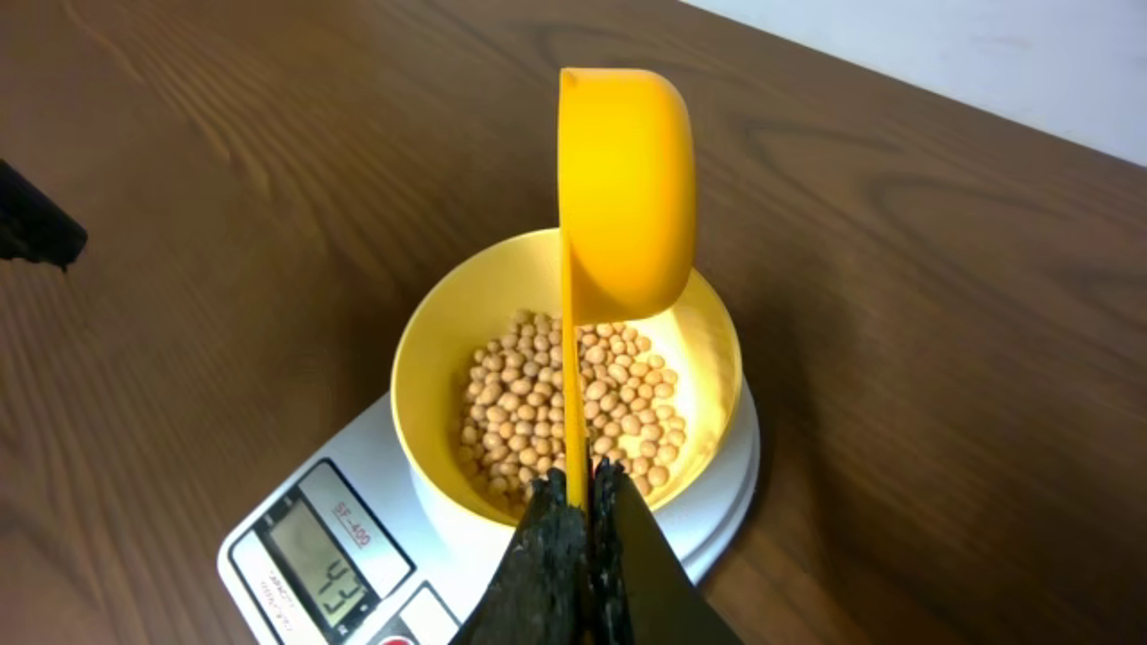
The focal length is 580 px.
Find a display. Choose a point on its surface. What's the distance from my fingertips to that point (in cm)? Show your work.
Where the fingertips would meet: pixel (566, 532), depth ≈ 9.5 cm
Display: pixel (312, 554), depth ≈ 23.5 cm
Forward = object depth − fingertip depth = 23.5 − 9.5 = 14.0 cm
Right of the fingertips ≈ -10.4 cm
Down from the fingertips ≈ 6.1 cm
Total distance = √(forward² + right² + down²) = √(14.0² + (-10.4)² + 6.1²) = 18.5 cm
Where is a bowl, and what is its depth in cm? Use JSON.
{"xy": [508, 280], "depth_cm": 23.9}
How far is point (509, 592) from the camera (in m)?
0.066
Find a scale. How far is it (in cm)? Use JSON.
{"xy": [348, 567], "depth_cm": 23.0}
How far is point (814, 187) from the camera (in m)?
0.347
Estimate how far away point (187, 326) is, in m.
0.334
